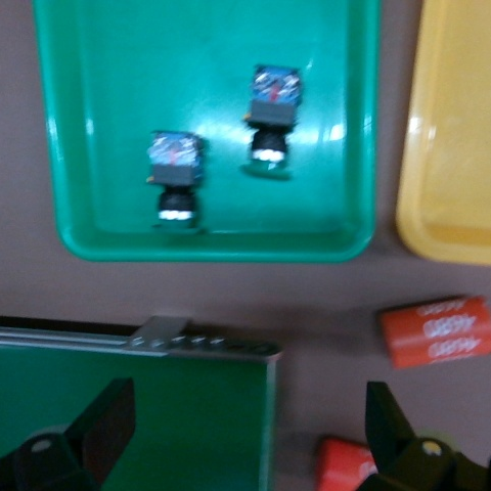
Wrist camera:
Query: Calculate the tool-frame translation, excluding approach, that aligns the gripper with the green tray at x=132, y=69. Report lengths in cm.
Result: left 10.6 cm and up 18.4 cm
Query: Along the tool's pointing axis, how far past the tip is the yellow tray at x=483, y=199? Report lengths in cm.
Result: 15.9 cm
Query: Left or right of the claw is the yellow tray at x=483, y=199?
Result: right
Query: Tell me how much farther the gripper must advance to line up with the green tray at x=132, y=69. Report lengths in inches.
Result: 6.9 in
